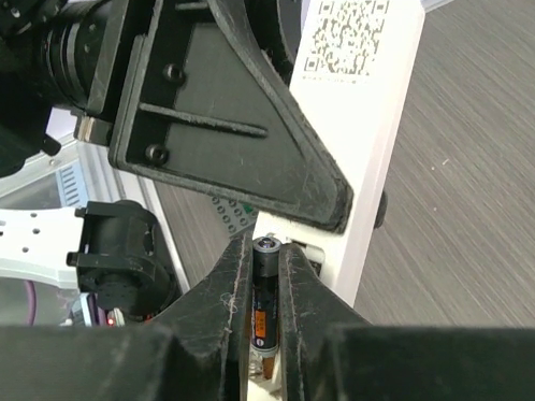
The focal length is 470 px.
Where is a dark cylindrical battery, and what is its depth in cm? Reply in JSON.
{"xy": [264, 303], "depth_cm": 13.2}
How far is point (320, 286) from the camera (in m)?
0.102
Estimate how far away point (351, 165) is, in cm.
14.4
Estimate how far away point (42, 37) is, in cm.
21.6
